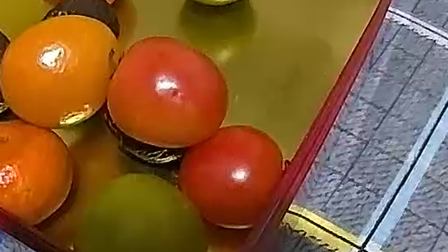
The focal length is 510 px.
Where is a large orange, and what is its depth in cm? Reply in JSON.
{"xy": [58, 73], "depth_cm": 14.7}
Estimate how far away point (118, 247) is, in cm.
13.0
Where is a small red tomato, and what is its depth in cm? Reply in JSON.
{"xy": [230, 174], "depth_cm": 14.5}
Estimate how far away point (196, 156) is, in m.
0.150
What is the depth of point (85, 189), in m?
0.172
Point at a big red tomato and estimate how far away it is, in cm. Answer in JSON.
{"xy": [166, 90], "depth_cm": 13.9}
